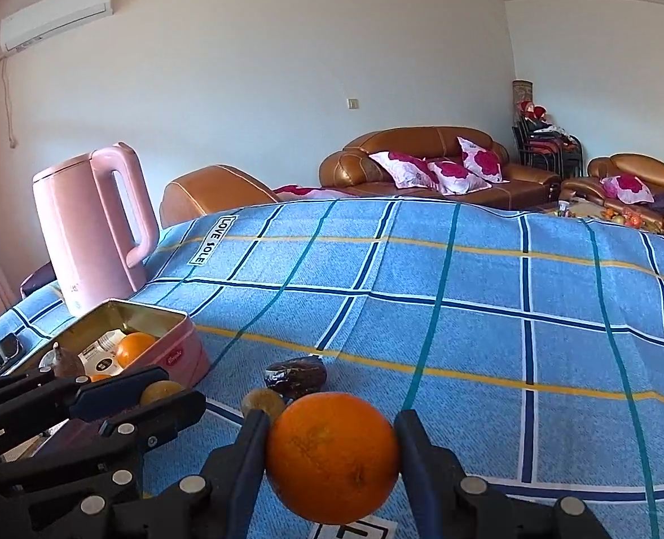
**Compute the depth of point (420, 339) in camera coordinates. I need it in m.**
0.251 metres

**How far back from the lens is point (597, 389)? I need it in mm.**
171 millimetres

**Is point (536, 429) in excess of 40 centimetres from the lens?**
nope

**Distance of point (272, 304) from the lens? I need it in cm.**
33.1 centimetres

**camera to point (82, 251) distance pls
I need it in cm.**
37.3 centimetres

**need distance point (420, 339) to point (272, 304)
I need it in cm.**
14.9 centimetres

